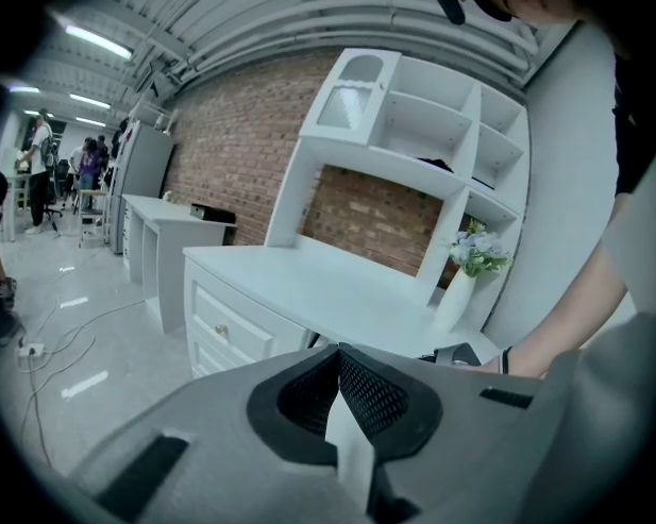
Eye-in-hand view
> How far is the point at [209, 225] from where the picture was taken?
868 mm
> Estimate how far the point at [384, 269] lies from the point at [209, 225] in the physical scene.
1056 mm
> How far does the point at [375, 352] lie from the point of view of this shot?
93 mm
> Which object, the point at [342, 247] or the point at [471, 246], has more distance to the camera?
The point at [342, 247]
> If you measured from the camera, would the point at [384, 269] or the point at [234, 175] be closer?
The point at [384, 269]
